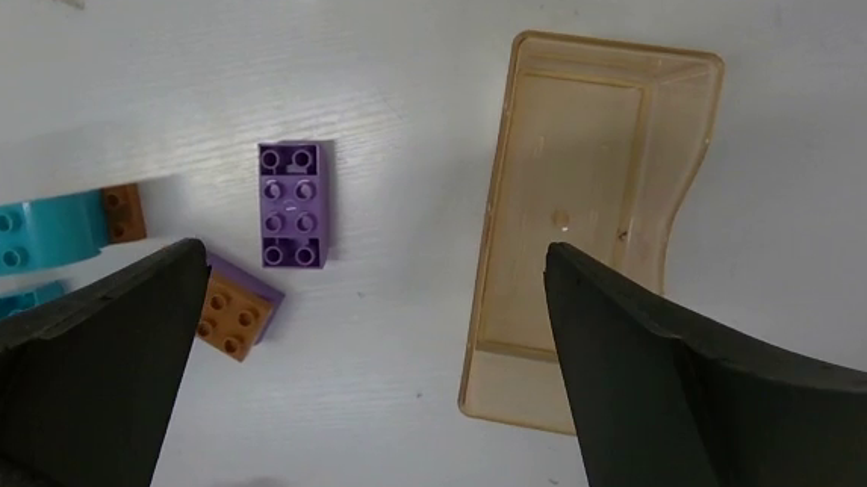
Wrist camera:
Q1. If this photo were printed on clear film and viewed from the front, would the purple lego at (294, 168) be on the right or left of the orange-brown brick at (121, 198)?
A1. right

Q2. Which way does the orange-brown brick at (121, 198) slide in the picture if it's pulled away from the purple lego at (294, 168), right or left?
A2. left

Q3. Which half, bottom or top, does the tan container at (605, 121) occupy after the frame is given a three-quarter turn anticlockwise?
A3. bottom

